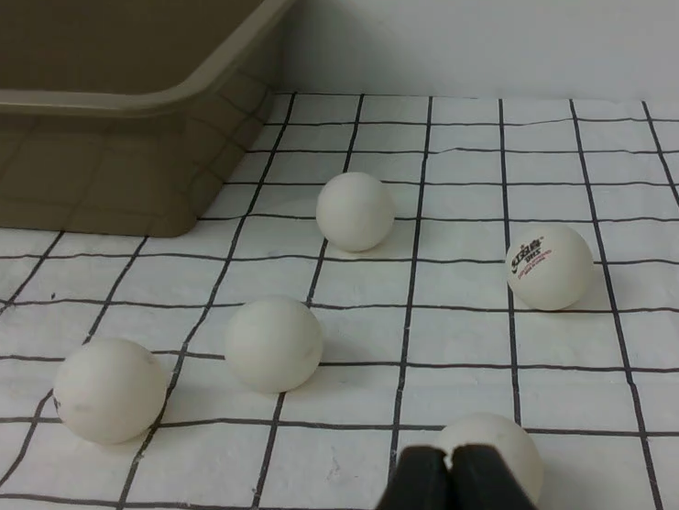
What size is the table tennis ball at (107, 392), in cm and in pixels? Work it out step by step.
Actual size: about 3.7 cm
Edges: (71, 429), (148, 351)
Size in pixels = sqrt((148 - 71)^2 + (429 - 351)^2) = 110 px
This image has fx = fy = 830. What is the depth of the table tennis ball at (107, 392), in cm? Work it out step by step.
Distance from the camera = focal length * actual size / size in pixels = 830 * 3.7 / 110 = 27.9 cm
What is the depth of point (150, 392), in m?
0.298
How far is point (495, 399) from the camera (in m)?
0.312
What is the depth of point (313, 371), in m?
0.327
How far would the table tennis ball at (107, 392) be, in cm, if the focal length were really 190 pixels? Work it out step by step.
Distance from the camera = focal length * actual size / size in pixels = 190 * 3.7 / 110 = 6.4 cm
